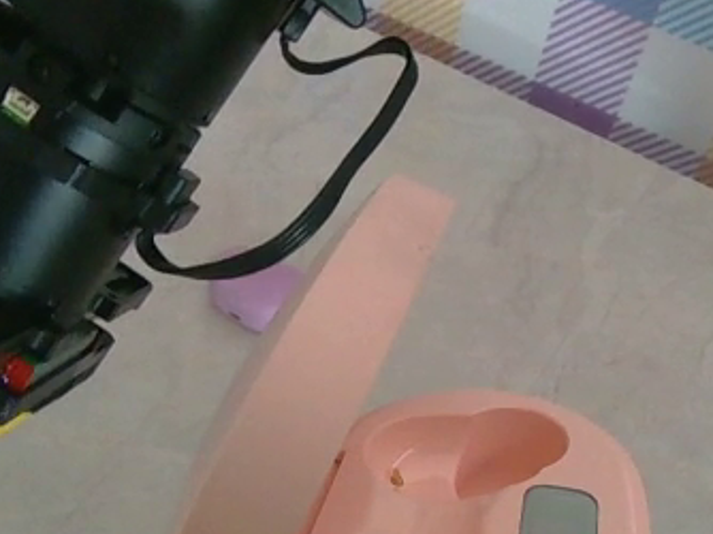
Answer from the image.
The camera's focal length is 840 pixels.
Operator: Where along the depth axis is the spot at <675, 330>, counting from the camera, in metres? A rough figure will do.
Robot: About 0.52 metres from the camera.
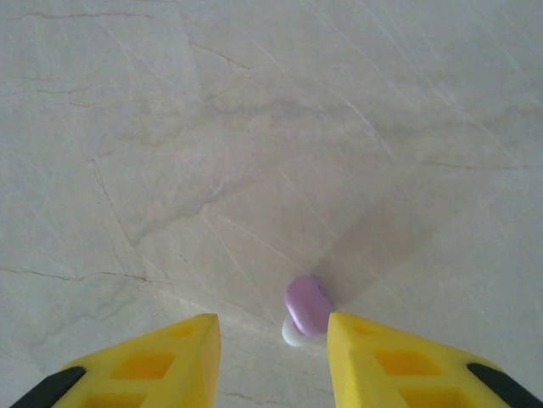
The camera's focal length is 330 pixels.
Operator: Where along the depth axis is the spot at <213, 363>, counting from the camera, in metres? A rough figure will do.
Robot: About 0.09 metres from the camera.
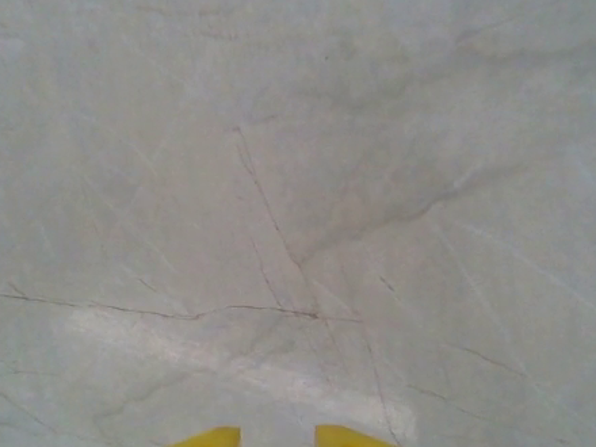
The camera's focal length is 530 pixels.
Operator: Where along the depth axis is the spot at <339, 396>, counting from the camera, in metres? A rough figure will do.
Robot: About 0.16 metres from the camera.
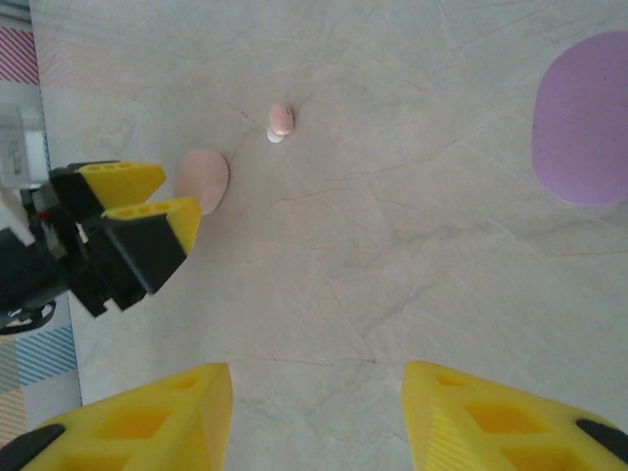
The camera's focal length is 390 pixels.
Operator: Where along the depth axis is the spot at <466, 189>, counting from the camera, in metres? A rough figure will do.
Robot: About 0.19 metres from the camera.
